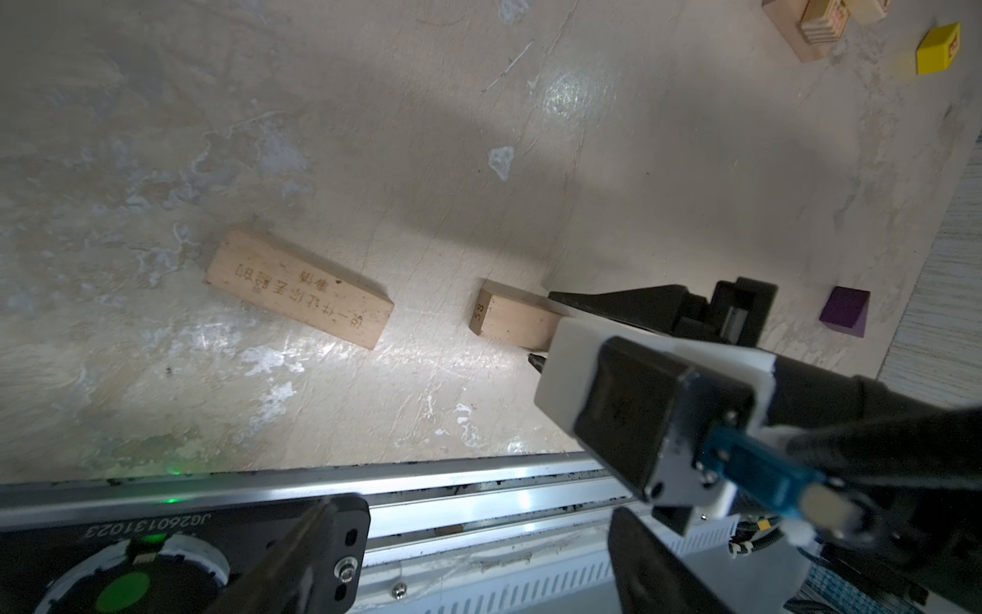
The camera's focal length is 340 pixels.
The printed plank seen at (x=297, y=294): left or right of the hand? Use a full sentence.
Measured against the claw, the printed plank seen at (x=297, y=294) lies left.
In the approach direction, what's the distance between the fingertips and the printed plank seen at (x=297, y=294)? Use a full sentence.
The axial distance from the jaws to the printed plank seen at (x=297, y=294) is 0.076 metres.
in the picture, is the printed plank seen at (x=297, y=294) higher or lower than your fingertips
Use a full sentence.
The printed plank seen at (x=297, y=294) is higher in the picture.
